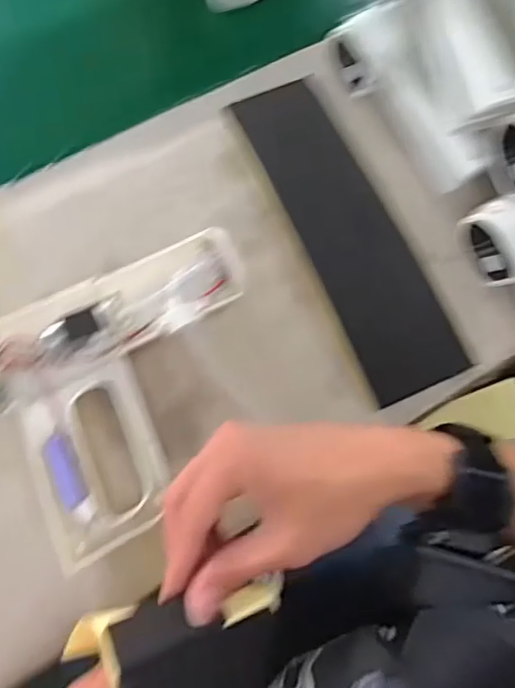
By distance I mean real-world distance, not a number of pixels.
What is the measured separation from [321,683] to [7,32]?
28.00 inches

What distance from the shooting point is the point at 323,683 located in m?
0.443

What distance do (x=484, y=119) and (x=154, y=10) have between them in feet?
1.456

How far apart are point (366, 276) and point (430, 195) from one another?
0.303ft

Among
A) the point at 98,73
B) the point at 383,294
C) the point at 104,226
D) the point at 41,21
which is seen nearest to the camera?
the point at 104,226

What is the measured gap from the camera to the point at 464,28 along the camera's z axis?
1.422ft

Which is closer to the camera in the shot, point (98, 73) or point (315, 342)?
point (315, 342)

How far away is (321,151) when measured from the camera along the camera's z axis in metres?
0.539

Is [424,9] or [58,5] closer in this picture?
[424,9]

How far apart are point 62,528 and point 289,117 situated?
1.339ft

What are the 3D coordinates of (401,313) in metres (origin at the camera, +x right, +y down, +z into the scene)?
(0.129, -0.032, 0.540)

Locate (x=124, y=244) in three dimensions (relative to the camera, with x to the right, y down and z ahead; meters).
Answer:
(-0.119, -0.090, 0.482)

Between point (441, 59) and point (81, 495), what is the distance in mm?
439

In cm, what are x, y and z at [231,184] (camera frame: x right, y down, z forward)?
(-2.4, -14.5, 49.3)

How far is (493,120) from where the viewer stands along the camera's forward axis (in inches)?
17.53

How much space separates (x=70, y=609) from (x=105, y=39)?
24.59 inches

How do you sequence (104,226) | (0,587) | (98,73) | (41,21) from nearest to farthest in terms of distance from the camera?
(0,587) → (104,226) → (41,21) → (98,73)

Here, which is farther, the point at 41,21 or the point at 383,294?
the point at 41,21

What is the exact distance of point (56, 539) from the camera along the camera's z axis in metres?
0.404

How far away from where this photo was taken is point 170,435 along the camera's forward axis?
1.458 ft

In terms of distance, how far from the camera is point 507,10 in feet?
1.393

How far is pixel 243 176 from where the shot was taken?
49.4 cm

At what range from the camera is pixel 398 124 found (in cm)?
50.6
